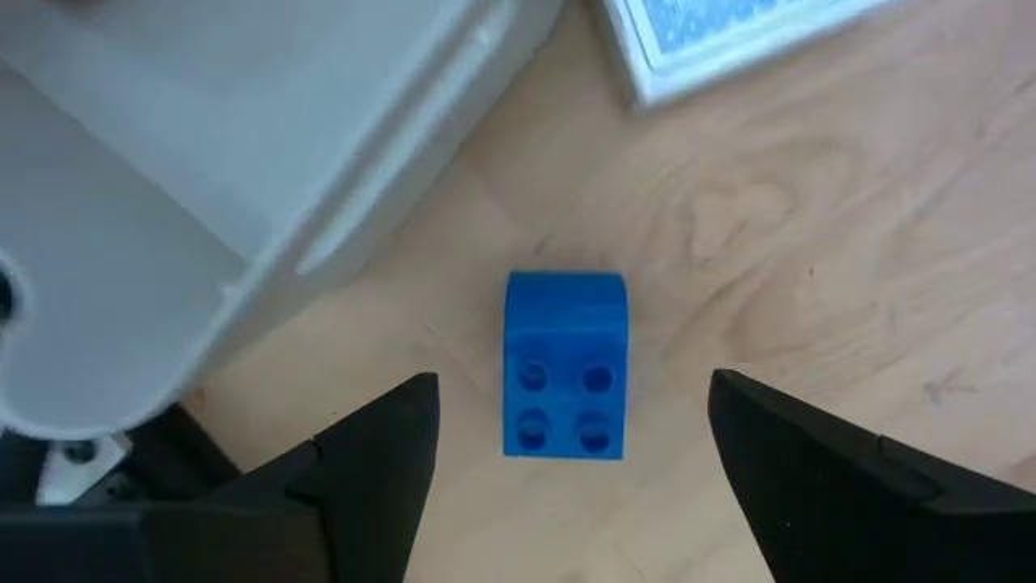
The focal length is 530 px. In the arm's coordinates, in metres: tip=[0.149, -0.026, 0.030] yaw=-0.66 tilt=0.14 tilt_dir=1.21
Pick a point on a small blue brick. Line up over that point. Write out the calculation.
Small blue brick: pixel (564, 365)
Where the gripper would land: (566, 353)
Offset right in the image ≈ -0.001 m
Offset up in the image ≈ -0.004 m
Image right, in the arm's axes = (cos(yaw), sin(yaw)) = (cos(-0.66), sin(-0.66)) = (0.790, -0.613)
Image up, in the arm's axes = (-sin(yaw), cos(yaw)) = (0.613, 0.790)
Move = offset right × image right + offset up × image up = -0.001 × (0.790, -0.613) + (-0.004) × (0.613, 0.790) = (-0.003, -0.003) m
New position = tip + move = (0.149, -0.026) + (-0.003, -0.003) = (0.146, -0.029) m
Distance to move = √((-0.003)² + (-0.003)²) = 0.004 m
Already lined up (within 0.02 m)? 0.004 < 0.02, so yes
